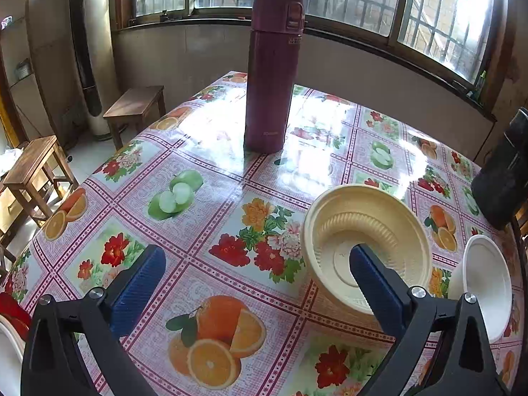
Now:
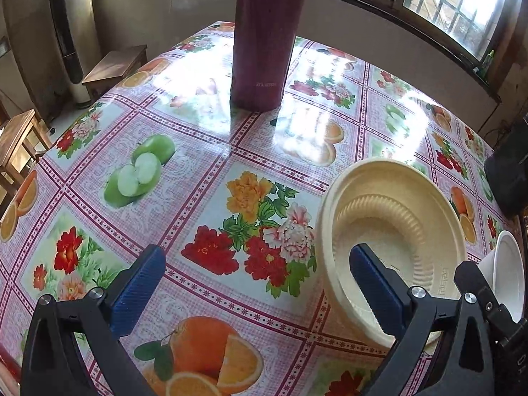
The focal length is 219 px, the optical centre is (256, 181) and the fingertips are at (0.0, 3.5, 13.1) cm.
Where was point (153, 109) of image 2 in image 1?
[184, 150]
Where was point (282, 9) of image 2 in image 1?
[282, 78]
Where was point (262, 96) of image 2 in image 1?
[268, 142]
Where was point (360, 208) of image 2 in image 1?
[341, 223]
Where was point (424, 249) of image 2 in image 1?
[397, 254]
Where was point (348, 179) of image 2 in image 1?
[326, 199]
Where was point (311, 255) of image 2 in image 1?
[302, 255]
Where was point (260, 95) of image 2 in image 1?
[266, 141]
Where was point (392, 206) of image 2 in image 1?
[368, 221]
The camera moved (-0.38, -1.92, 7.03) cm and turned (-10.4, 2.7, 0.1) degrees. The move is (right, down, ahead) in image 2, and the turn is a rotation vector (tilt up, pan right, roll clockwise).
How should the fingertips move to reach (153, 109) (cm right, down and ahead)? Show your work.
Same point in image 1: (184, 150)
Lens distortion: too large to triangulate
Depth by eye ~ 21.9 cm
Right of the camera ~ -11.7 cm
Down from the camera ~ -8.2 cm
Offset = (right, down, depth) - fingertips = (-11.7, -8.2, 21.9) - (0.0, 3.5, 13.1) = (-11.7, -11.7, 8.8) cm
Between the fingers? no
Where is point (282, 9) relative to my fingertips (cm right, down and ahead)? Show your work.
Same point in image 1: (282, 78)
Lens distortion: too large to triangulate
Depth by eye ~ 14.5 cm
Right of the camera ~ 2.3 cm
Down from the camera ~ -14.9 cm
Offset = (right, down, depth) - fingertips = (2.3, -14.9, 14.5) - (0.0, 3.5, 13.1) = (2.3, -18.4, 1.4) cm
Between the fingers? no
